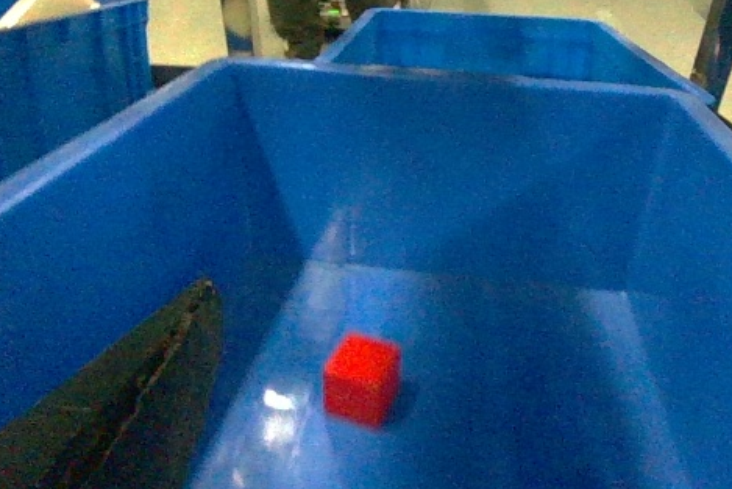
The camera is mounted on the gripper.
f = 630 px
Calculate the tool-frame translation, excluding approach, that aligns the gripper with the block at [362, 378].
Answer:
You'd move 5.0 centimeters left and 22.3 centimeters down.
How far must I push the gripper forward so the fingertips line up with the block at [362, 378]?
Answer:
Estimated 17.6 centimeters.
